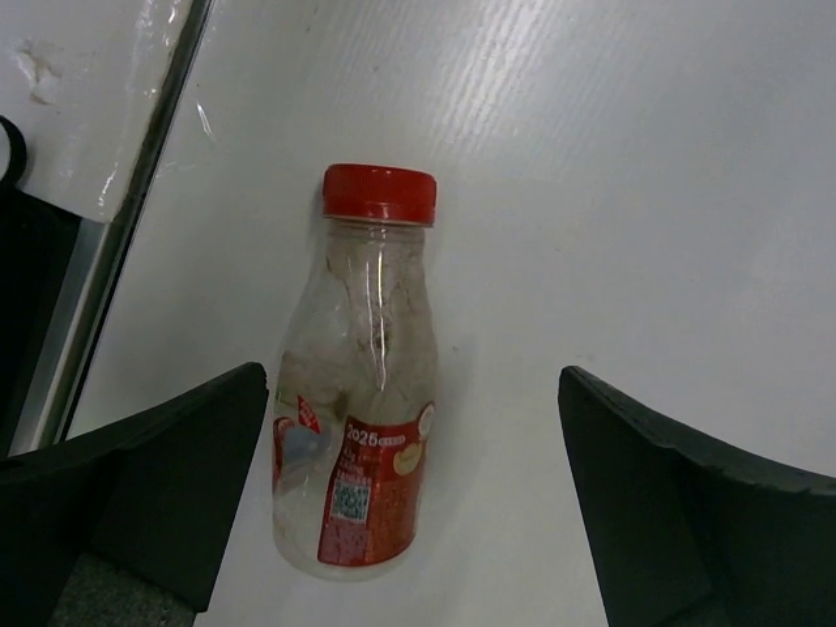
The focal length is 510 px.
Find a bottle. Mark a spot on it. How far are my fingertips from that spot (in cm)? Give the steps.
Where the fingertips would meet: pixel (409, 375), depth ~ 14.9 cm
Bottle: pixel (355, 385), depth ~ 17.3 cm
Forward = object depth - fingertip depth = 17.3 - 14.9 = 2.4 cm
Right of the fingertips ~ -1.9 cm
Down from the fingertips ~ 0.7 cm
Total distance = sqrt(forward**2 + right**2 + down**2) = sqrt(2.4**2 + (-1.9)**2 + 0.7**2) = 3.1 cm
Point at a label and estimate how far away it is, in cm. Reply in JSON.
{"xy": [370, 512], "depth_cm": 17.7}
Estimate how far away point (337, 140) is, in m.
0.195
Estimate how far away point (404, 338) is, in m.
0.173
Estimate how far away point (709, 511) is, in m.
0.067
